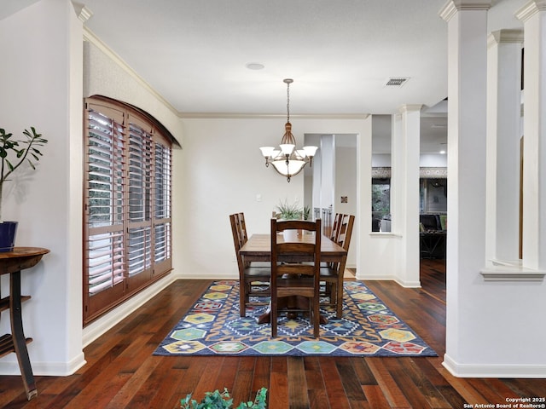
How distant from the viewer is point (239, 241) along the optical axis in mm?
3842

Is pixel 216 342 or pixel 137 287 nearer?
pixel 216 342

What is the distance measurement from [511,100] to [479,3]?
902 millimetres

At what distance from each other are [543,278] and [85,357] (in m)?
3.27

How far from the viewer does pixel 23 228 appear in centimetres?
243

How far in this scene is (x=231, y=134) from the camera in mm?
5566

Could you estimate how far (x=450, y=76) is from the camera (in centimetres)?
254

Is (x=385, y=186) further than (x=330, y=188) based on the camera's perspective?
Yes

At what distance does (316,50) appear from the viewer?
3.21 m

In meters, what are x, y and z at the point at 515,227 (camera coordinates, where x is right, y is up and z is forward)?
(1.95, -0.18, 2.92)

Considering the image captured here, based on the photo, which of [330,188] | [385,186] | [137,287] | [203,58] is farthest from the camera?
[385,186]

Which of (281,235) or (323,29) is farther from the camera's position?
(281,235)

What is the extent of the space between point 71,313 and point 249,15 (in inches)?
95.5

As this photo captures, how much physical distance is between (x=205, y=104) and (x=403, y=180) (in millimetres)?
2963

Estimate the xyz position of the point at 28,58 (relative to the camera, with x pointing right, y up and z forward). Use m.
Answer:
(-1.64, 0.98, 2.44)

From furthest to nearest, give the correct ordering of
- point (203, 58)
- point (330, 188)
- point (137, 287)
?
point (330, 188) → point (137, 287) → point (203, 58)

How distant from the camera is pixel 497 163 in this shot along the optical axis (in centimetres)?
291

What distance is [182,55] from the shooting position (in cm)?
333

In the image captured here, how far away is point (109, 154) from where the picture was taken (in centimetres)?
340

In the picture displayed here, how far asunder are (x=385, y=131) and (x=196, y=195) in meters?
4.16

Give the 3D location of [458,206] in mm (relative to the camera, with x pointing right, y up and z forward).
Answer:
(1244, -14, 2434)

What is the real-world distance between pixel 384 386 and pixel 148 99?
3615 mm

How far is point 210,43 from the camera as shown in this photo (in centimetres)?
308
